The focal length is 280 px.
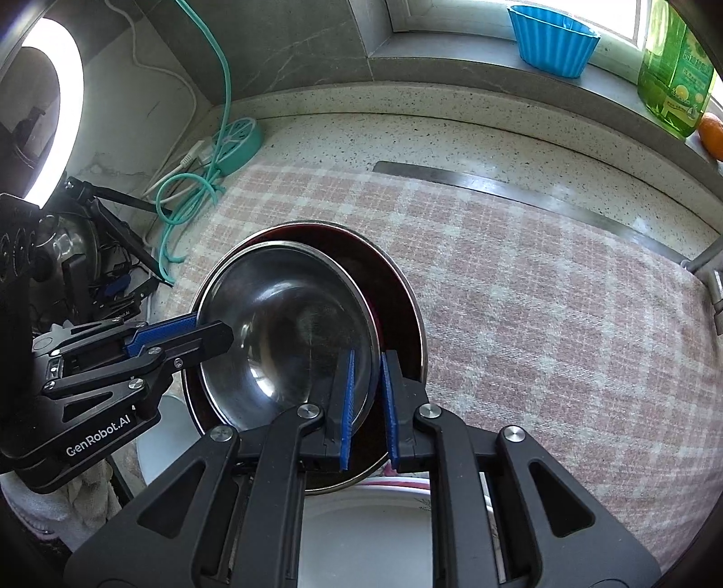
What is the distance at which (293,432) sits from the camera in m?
0.067

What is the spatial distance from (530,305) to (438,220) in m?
0.098

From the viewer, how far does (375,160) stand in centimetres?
29.8

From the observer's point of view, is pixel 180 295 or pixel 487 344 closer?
pixel 487 344

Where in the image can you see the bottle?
(673, 68)

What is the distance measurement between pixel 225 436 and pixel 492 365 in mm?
160

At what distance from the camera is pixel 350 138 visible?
32.5 centimetres

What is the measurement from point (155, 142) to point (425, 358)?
1.779ft

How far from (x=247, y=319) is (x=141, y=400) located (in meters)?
0.088

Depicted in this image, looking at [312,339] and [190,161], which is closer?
[312,339]

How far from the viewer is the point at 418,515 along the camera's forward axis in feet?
0.380

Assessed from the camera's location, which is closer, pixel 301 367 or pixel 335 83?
pixel 301 367

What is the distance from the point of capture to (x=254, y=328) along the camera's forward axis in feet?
0.522

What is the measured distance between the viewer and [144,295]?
0.298m

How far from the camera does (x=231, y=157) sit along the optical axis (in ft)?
1.136

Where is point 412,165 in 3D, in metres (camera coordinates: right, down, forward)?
(0.055, -0.132, 0.280)

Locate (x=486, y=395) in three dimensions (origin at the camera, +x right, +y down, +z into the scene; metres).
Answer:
(0.080, 0.070, 0.158)

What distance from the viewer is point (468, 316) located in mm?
181
